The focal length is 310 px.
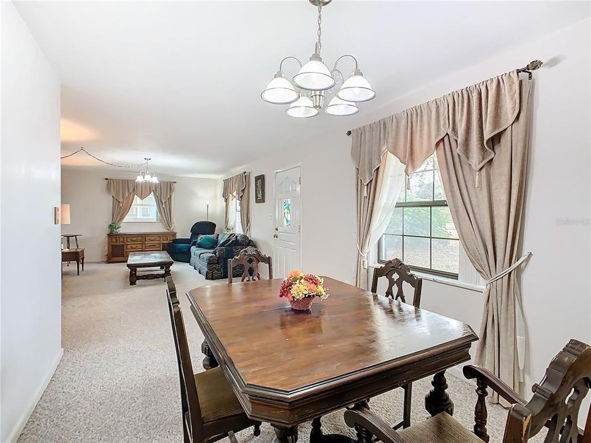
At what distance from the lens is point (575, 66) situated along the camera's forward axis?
6.10ft

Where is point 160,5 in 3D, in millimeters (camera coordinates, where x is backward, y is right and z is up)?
(-1691, -730, 1166)

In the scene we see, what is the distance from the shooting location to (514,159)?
2.08 meters

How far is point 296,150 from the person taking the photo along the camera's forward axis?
500cm

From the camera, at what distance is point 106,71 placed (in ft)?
8.17

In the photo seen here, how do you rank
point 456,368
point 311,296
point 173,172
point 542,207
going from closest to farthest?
point 311,296
point 542,207
point 456,368
point 173,172

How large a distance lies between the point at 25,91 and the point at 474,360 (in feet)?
11.5

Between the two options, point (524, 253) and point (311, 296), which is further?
point (524, 253)

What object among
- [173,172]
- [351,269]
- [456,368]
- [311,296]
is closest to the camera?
[311,296]

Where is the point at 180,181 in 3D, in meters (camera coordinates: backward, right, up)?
(-9.02, -3.31, 1.16)

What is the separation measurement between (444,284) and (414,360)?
5.43 feet

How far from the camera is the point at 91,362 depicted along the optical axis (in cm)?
267

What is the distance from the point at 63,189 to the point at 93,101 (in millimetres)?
5964

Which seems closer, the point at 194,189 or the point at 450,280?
the point at 450,280

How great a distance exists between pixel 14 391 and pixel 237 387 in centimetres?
162

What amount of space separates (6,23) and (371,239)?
3136mm

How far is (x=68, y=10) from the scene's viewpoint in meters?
1.75

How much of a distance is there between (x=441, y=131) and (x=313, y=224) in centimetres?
234

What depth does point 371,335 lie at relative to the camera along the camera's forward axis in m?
1.40

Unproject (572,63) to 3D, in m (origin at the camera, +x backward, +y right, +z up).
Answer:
(-1.87, 1.66, 0.95)

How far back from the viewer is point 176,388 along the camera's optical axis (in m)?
2.30

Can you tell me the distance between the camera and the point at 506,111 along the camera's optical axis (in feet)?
6.86

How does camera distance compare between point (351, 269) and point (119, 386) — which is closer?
point (119, 386)
